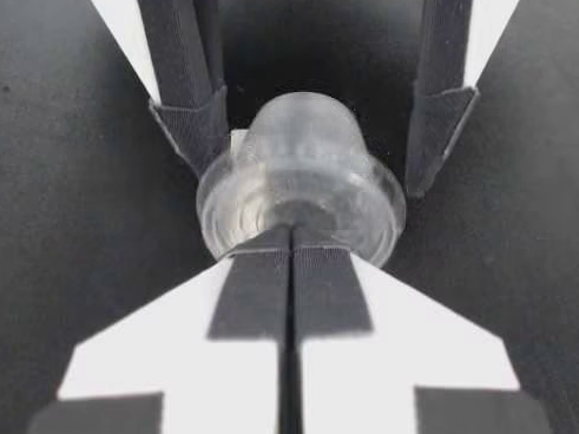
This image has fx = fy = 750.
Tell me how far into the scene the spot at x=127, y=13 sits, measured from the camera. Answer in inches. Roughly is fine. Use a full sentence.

The distance from the camera to the spot at x=127, y=13 comes out to 5 in.

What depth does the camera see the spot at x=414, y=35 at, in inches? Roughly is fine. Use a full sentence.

The distance from the camera to the spot at x=414, y=35 comes out to 8 in.

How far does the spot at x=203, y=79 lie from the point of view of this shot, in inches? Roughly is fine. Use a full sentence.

Relative to the camera, the spot at x=203, y=79 sits at a depth of 6 in.

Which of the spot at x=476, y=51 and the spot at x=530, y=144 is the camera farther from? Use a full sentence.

Between the spot at x=476, y=51 and the spot at x=530, y=144, the one lying at greater depth is the spot at x=530, y=144.

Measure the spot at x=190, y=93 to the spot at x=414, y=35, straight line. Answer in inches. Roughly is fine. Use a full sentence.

The actual distance between the spot at x=190, y=93 and the spot at x=414, y=35 is close to 3 in.

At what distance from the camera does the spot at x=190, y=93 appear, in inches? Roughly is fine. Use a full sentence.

The camera is separated from the spot at x=190, y=93 by 6 in.

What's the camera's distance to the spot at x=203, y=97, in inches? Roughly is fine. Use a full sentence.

The distance between the lens and the spot at x=203, y=97 is 6 in.

